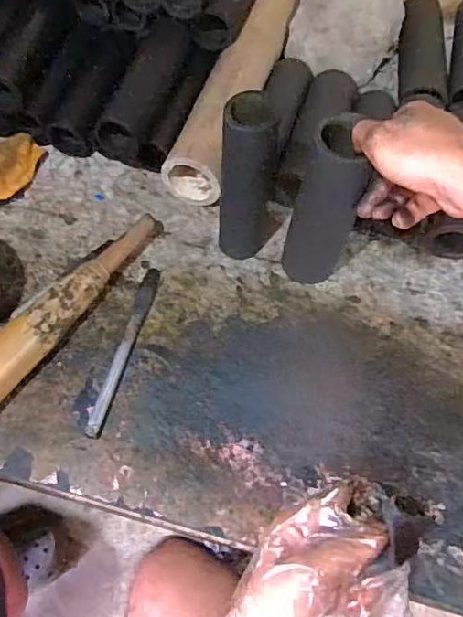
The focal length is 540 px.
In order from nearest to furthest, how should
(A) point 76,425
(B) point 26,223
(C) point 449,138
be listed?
(C) point 449,138 → (A) point 76,425 → (B) point 26,223

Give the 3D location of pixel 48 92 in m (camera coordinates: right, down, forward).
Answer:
(-0.220, -0.253, 0.613)

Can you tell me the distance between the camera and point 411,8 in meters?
0.734

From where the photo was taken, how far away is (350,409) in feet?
1.705

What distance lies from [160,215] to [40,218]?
0.138 m

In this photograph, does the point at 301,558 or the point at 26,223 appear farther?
the point at 26,223

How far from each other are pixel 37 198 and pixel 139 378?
26.3 cm

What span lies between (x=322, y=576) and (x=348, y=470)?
0.445 feet

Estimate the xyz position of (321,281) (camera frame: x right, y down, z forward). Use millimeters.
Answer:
(89, -29, 589)

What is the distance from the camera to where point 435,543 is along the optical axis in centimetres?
47.2

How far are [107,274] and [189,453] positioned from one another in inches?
7.65

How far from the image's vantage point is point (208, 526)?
1.501ft

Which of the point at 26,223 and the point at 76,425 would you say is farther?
the point at 26,223

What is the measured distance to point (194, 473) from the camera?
475 millimetres

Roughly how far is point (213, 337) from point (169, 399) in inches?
3.12

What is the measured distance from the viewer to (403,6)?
0.725 metres

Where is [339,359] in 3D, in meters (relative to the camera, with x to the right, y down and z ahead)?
(0.100, 0.050, 0.543)

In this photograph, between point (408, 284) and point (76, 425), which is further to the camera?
point (408, 284)

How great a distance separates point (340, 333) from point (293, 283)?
7.3 centimetres

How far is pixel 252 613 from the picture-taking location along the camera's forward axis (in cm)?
37.8

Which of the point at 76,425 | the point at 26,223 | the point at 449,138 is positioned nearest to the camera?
the point at 449,138

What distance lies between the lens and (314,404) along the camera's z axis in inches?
20.53

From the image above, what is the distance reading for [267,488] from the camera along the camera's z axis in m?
0.478
